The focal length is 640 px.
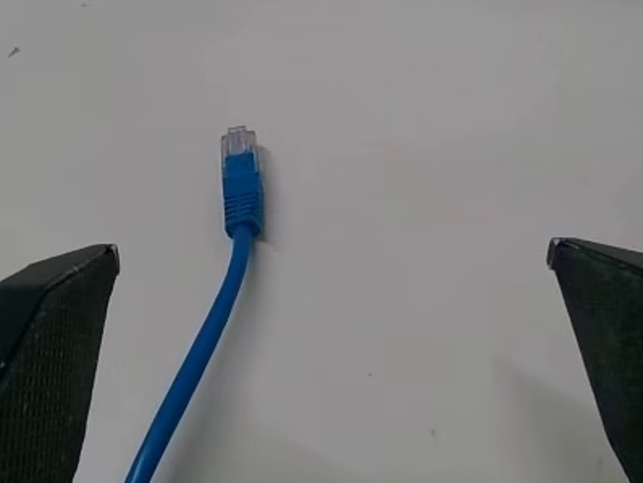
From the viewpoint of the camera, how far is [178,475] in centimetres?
14.0

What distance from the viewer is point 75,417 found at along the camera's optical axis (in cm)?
8.1

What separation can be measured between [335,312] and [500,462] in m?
0.051

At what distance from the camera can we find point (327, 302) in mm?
167

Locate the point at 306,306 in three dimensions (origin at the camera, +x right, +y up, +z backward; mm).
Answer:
(-4, -17, -166)

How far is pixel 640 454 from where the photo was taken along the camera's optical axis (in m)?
0.083

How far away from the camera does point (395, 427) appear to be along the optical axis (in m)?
0.147

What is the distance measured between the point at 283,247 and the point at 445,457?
0.068 metres

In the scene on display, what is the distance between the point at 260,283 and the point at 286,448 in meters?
0.044

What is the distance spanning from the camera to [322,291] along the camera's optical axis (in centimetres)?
16.9

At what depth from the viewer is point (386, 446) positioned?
0.144 m

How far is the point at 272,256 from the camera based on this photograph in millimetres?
176

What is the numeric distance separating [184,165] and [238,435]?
8.7 centimetres

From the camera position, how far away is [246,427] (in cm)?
14.7

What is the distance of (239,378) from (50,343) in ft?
0.279

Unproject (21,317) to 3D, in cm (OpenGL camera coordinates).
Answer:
(-3.3, -0.8, -6.9)

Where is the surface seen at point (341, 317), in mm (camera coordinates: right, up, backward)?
(5, -19, -164)
